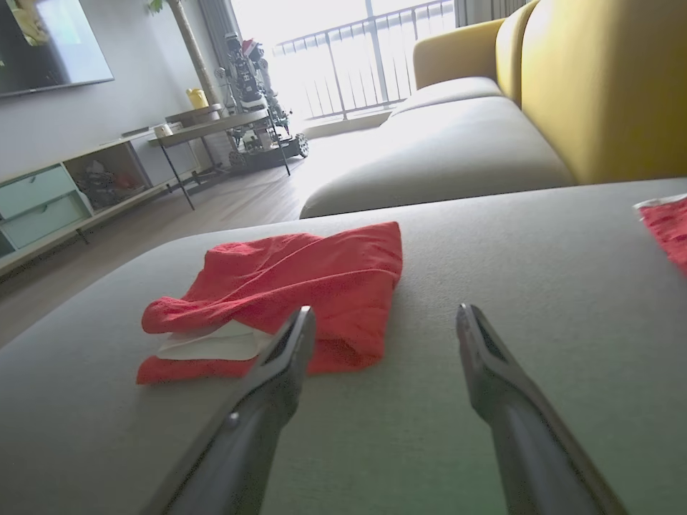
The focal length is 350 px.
Operator: Which one is closer up, the spot at pixel (26, 21) or the spot at pixel (227, 151)?
Robot: spot at pixel (26, 21)
Operator: Tell me how far into the scene the spot at pixel (434, 27) sits, measured from the camera. Report lengths in m. Number only.
Robot: 3.48
Operator: What's the distance from my viewpoint to the spot at pixel (308, 222)? Report lengths in m. Number only.
Robot: 0.57
Operator: What's the 3D distance the spot at pixel (26, 21) to the spot at pixel (434, 27)? Report lengths in m. Number only.
Robot: 3.12
Operator: What is the direct line distance between the spot at pixel (227, 151) and the spot at pixel (46, 360)? Report lengths in m. Number only.
Robot: 3.26
